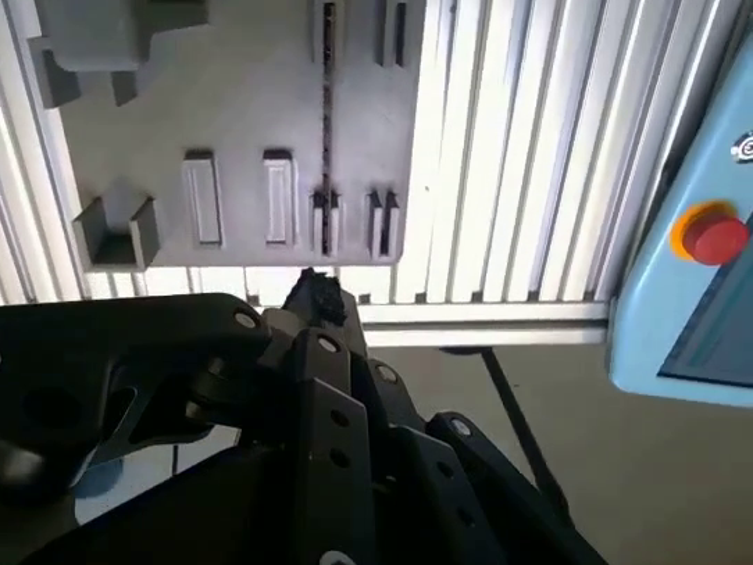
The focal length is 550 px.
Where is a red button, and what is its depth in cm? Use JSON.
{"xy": [714, 239], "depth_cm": 30.9}
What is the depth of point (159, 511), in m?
0.068
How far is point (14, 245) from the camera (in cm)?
37.4
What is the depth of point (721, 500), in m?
1.598
